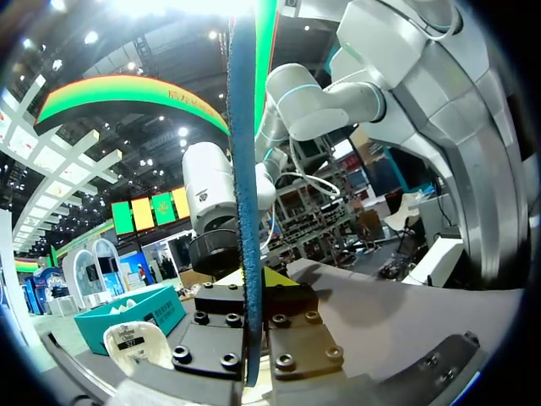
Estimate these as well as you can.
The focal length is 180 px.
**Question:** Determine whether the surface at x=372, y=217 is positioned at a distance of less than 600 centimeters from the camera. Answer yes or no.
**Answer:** Yes

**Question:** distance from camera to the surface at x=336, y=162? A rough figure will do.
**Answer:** I'd say 269 centimeters.

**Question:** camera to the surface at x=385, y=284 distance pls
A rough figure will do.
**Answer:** 29 centimeters.

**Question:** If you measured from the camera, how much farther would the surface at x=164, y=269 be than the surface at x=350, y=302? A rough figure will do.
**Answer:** It's 536 centimeters farther away.

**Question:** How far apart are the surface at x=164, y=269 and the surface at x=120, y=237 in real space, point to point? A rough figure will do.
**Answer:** About 241 centimeters apart.

